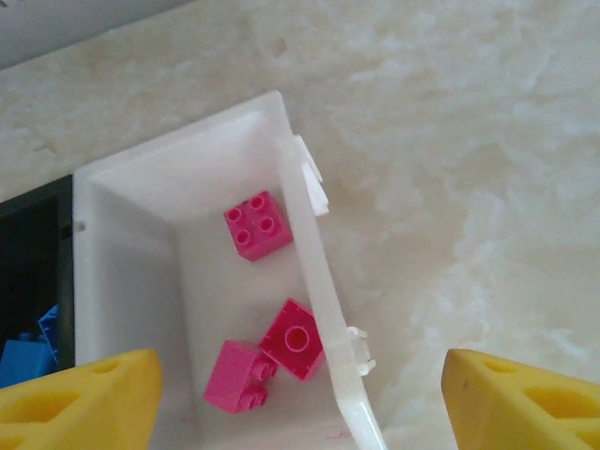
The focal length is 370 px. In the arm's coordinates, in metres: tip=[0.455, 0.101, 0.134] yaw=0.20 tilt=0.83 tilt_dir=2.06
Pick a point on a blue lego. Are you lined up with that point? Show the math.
Blue lego: pixel (47, 322)
Spot straight below the gripper: (338, 365)
Error right in the image ~ -0.180 m
Error up in the image ~ 0.022 m
Image right, in the arm's axes = (cos(yaw), sin(yaw)) = (cos(0.20), sin(0.20)) = (0.980, 0.199)
Image up, in the arm's axes = (-sin(yaw), cos(yaw)) = (-0.199, 0.980)
Move = error right * image right + error up * image up = -0.180 * (0.980, 0.199) + 0.022 * (-0.199, 0.980) = (-0.181, -0.014) m
New position = tip + move = (0.455, 0.101) + (-0.181, -0.014) = (0.274, 0.087) m
Distance to move = sqrt((-0.181)**2 + (-0.014)**2) = 0.182 m
Lined up (within 0.02 m)? 0.182 >= 0.02, so no
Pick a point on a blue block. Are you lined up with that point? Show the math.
Blue block: pixel (28, 360)
Spot straight below the gripper: (338, 365)
Error right in the image ~ -0.203 m
Error up in the image ~ 0.001 m
Image right, in the arm's axes = (cos(yaw), sin(yaw)) = (cos(0.20), sin(0.20)) = (0.980, 0.199)
Image up, in the arm's axes = (-sin(yaw), cos(yaw)) = (-0.199, 0.980)
Move = error right * image right + error up * image up = -0.203 * (0.980, 0.199) + 0.001 * (-0.199, 0.980) = (-0.199, -0.039) m
New position = tip + move = (0.455, 0.101) + (-0.199, -0.039) = (0.256, 0.062) m
Distance to move = sqrt((-0.199)**2 + (-0.039)**2) = 0.203 m
Lined up (within 0.02 m)? 0.203 >= 0.02, so no
